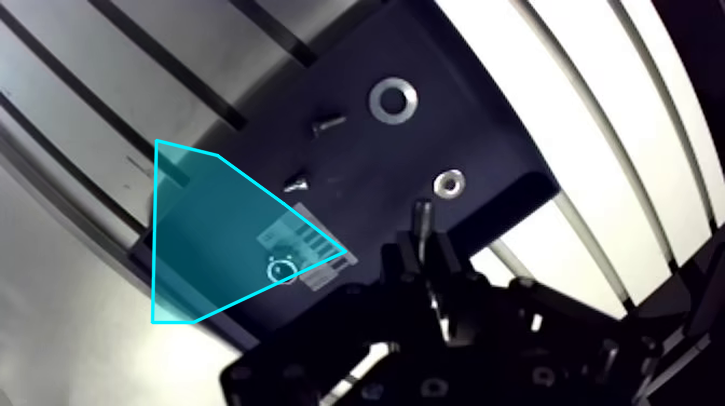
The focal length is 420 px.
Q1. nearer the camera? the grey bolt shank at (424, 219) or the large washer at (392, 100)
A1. grey bolt shank

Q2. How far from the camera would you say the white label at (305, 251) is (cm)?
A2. 23.8

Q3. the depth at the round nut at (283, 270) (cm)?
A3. 23.8

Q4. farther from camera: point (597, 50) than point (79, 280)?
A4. no

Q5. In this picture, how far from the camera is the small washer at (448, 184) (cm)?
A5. 21.9

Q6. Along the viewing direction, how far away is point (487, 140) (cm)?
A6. 20.9

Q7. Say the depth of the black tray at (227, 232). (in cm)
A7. 23.3

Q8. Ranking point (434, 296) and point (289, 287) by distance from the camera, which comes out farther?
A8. point (289, 287)

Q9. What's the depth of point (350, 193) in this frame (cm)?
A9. 22.2

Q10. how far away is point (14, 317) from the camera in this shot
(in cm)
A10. 27.7

